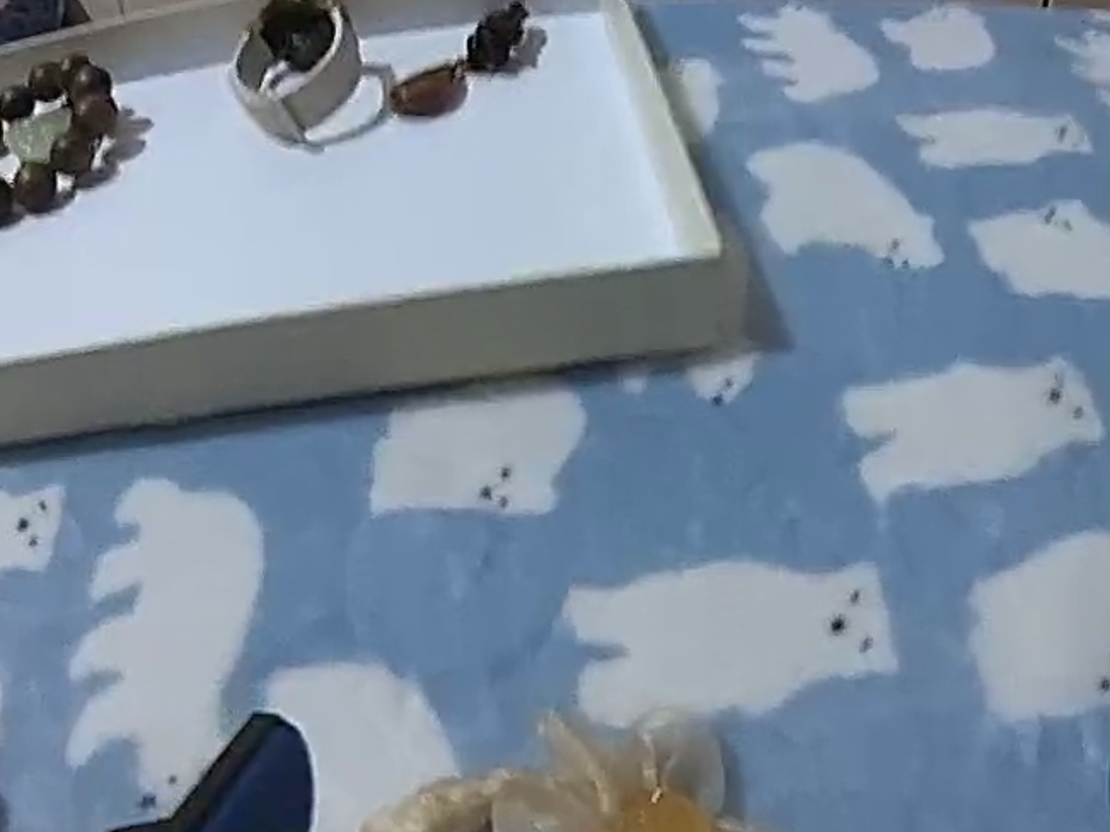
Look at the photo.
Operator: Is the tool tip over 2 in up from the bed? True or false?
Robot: True
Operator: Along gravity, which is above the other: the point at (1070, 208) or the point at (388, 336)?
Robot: point at (388, 336)
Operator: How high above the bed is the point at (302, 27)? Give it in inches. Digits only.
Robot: 1.0
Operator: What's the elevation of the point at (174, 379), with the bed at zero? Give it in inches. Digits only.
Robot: 0.7
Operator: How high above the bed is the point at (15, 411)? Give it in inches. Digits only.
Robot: 0.7
